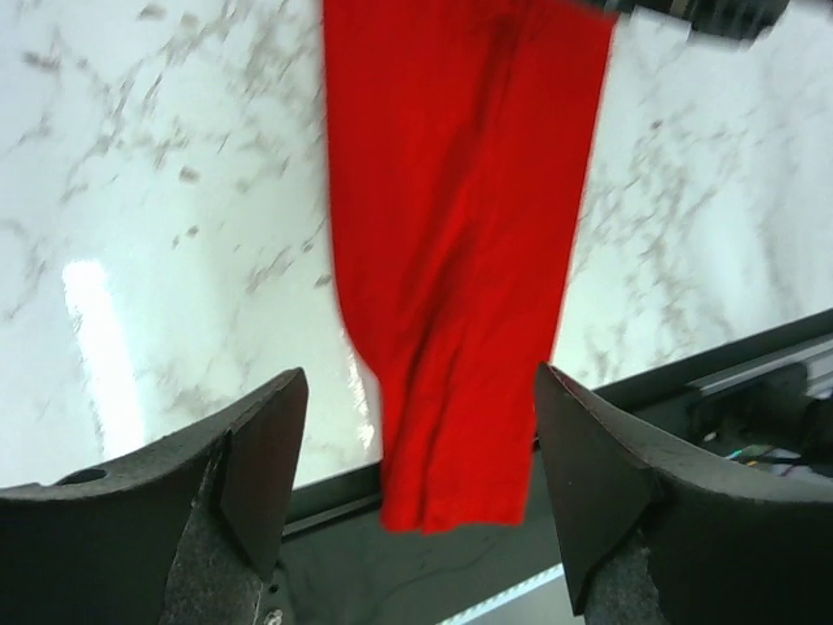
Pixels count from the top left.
With respect to the gripper tips, the lateral displacement of the red cloth at (464, 100) is 0.032 meters right.
The remaining forward travel before the fingers are even with the red cloth at (464, 100) is 0.277 meters.
